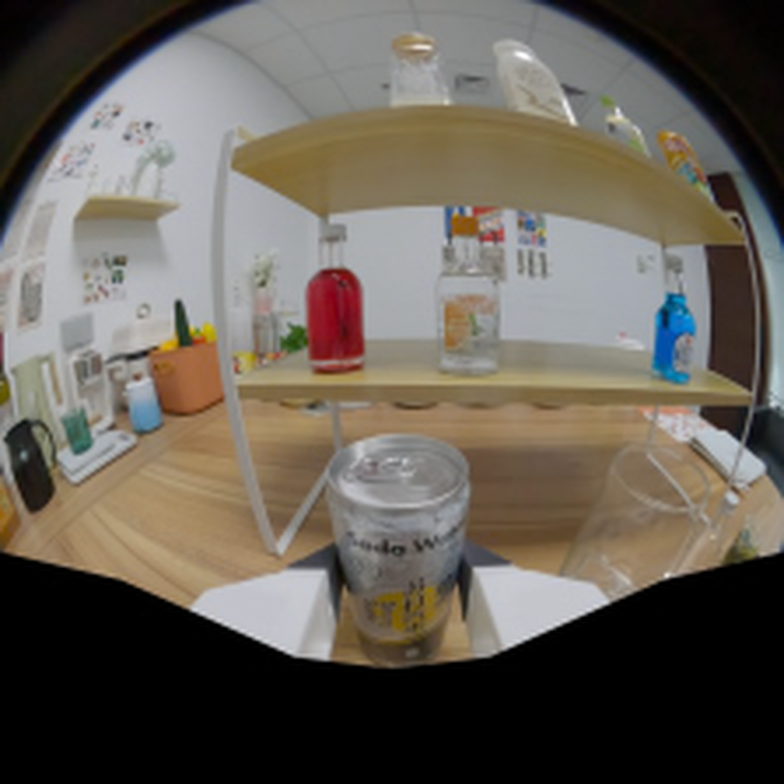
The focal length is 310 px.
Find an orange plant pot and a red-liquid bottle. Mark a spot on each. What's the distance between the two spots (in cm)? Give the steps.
Orange plant pot: pixel (187, 379), depth: about 54.7 cm
Red-liquid bottle: pixel (337, 334), depth: about 18.5 cm
Gap in the image plane: about 40.4 cm
Depth gap = 54.7 - 18.5 = 36.2 cm
Distance = sqrt(gap in the image plane^2 + depth gap^2) = sqrt(40.4^2 + 36.2^2) = 54.2 cm
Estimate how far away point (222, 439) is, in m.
0.461
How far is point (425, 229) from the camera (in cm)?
175.6
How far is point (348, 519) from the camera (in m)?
0.097
